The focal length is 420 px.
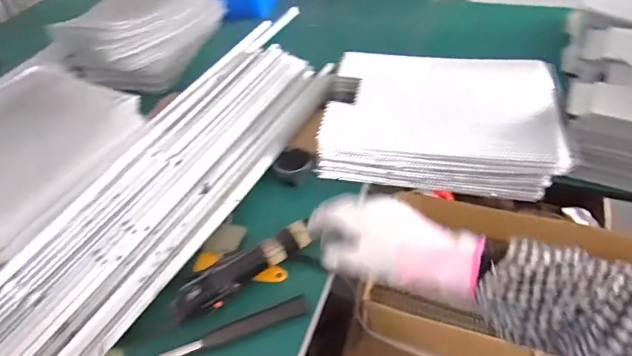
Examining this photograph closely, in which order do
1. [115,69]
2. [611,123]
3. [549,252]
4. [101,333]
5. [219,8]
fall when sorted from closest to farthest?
[549,252]
[101,333]
[611,123]
[115,69]
[219,8]

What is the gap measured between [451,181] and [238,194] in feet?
1.07

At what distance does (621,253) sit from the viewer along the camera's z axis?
76.4 cm

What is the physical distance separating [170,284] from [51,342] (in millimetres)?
142

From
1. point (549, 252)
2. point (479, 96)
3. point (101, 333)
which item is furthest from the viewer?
point (479, 96)

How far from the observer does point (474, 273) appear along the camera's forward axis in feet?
1.22

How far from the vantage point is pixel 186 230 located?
23.22 inches

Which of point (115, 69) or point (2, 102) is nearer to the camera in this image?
point (2, 102)

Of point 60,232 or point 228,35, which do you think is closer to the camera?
point 60,232

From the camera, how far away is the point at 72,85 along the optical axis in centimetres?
62.6

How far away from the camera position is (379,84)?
0.69 meters

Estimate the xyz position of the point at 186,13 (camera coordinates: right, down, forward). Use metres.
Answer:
(-0.279, -0.356, 0.907)

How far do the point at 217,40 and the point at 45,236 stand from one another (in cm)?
64.2

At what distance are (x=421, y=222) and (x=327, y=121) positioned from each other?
10.53 inches

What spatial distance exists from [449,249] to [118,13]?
828 millimetres

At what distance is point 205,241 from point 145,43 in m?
0.49

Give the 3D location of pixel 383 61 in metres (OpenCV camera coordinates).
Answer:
(0.118, -0.203, 0.728)

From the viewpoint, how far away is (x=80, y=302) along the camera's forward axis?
0.52 meters

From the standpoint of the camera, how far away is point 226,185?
645mm

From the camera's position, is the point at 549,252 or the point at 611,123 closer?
the point at 549,252

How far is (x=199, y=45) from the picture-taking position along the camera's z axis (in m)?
0.97

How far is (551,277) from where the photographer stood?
35.5 cm

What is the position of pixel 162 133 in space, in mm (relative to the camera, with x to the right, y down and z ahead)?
(-246, -71, 670)
